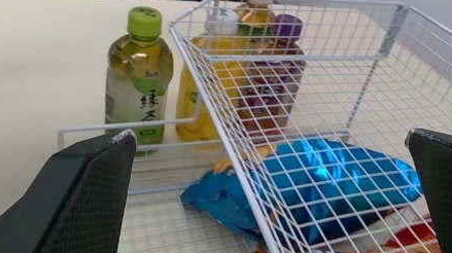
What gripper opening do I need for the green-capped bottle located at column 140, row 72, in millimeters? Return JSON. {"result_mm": 56}
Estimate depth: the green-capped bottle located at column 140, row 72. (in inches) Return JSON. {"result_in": 14.0}
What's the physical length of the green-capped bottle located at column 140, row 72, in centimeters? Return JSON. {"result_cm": 10.6}
